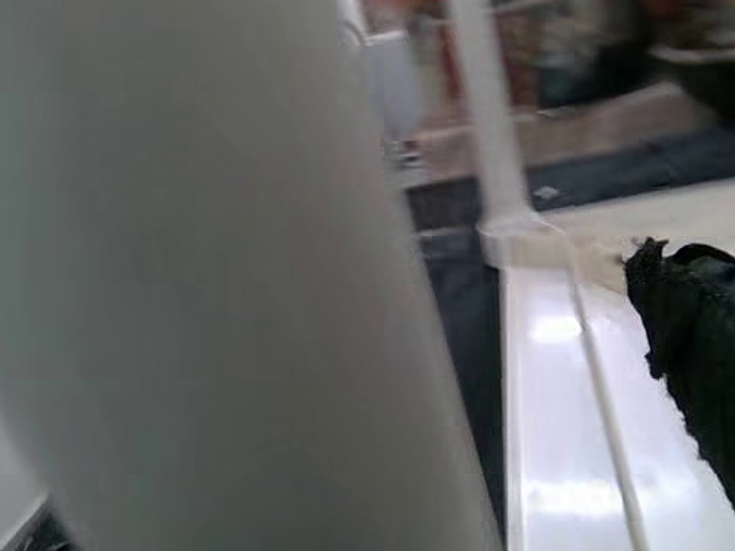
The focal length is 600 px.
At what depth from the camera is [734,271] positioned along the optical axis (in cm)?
8.2

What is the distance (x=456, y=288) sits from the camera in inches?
18.29

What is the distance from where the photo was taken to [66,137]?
1.82 inches

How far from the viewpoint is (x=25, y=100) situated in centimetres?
4.5

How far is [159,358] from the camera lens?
0.170ft

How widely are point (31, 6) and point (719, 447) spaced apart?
0.08 meters

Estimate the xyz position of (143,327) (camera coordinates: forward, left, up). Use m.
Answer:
(0.051, 0.019, -0.004)

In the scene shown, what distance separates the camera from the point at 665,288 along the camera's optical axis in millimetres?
83

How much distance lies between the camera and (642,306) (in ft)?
0.30

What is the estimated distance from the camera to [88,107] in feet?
0.15

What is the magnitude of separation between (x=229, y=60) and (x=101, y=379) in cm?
2.9

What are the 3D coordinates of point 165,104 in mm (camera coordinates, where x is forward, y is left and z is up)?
(48, 16, 13)

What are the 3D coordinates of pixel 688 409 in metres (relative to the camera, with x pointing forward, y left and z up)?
(0.080, -0.042, -0.018)

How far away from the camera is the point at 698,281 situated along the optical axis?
0.09 m
